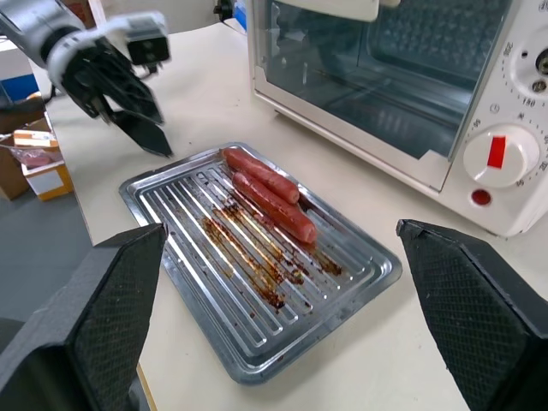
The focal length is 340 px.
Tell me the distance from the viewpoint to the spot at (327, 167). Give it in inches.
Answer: 13.9 in.
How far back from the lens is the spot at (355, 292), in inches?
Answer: 9.1 in.
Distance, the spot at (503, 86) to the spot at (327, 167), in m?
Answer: 0.168 m.
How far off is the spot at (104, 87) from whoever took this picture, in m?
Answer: 0.289 m.
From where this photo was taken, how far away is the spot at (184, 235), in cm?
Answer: 27.2 cm.
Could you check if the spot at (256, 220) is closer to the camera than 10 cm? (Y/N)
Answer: N.
